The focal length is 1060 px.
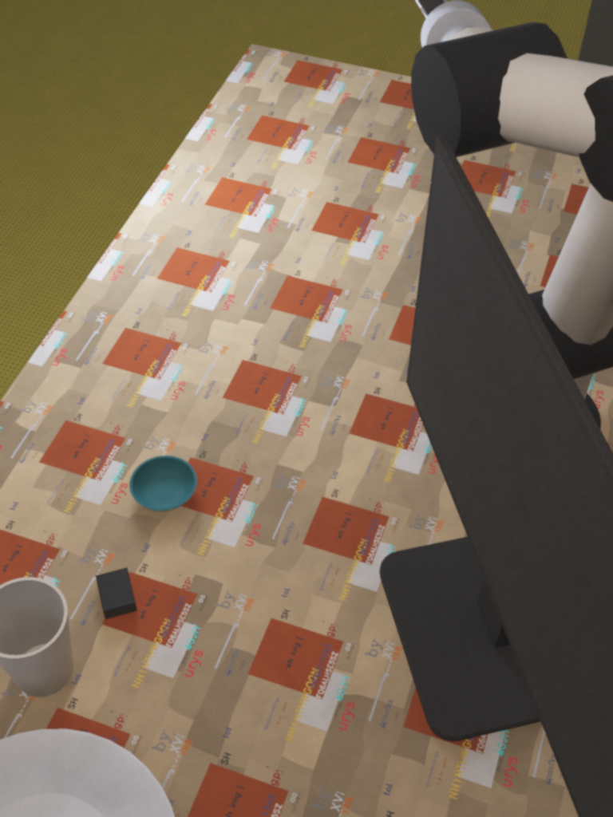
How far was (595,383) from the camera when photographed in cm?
134.1

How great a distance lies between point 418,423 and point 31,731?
1.871 feet

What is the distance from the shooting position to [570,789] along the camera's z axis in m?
0.916

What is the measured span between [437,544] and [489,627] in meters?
0.117

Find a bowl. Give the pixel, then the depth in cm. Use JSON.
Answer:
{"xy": [163, 483], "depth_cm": 123.4}

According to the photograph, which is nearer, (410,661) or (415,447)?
(410,661)

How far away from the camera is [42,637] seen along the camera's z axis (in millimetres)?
1095

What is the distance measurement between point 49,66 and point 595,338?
2357 millimetres

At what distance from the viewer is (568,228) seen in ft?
5.011

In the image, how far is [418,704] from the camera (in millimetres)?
1068

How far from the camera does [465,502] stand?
1.068m

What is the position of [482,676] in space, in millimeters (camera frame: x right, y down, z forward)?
(179, 273, 1077)

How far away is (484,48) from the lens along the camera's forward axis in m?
0.948

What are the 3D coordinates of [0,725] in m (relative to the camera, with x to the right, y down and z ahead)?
(-0.304, 0.316, 1.051)

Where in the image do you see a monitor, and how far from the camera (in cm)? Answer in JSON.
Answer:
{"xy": [509, 510], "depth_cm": 93.9}

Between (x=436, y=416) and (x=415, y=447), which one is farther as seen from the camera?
(x=415, y=447)

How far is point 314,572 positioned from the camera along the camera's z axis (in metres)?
1.164

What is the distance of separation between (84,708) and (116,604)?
0.111 meters

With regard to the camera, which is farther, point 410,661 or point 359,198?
point 359,198
